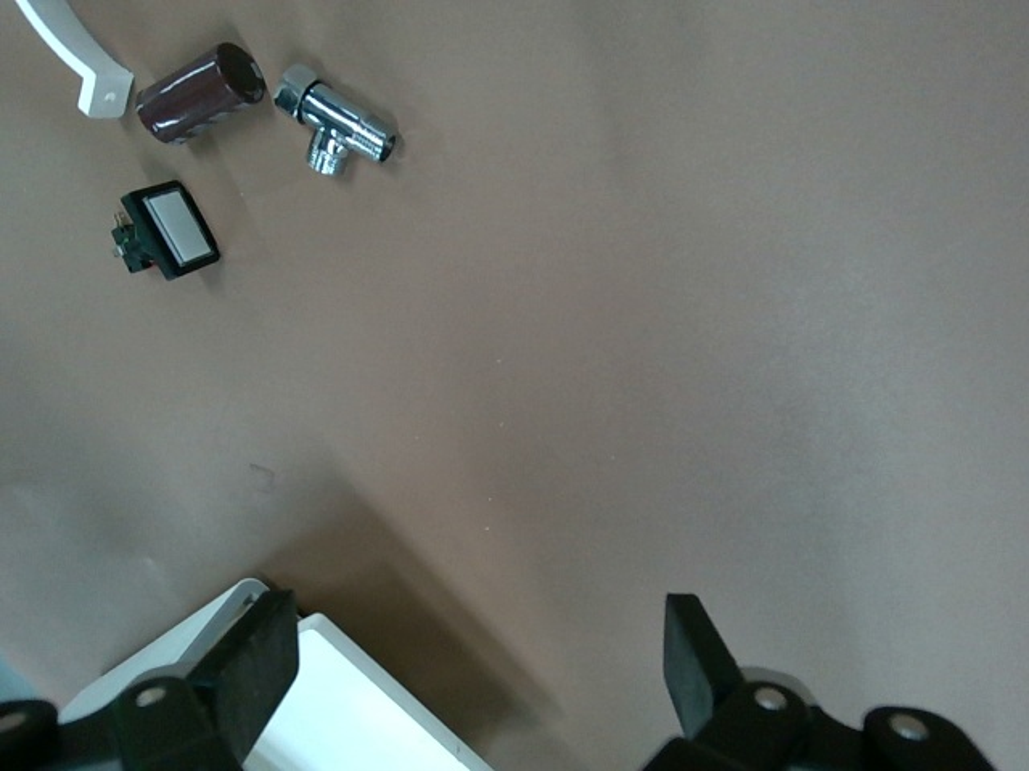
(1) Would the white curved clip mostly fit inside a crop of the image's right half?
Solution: no
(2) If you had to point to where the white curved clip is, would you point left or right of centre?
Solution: left
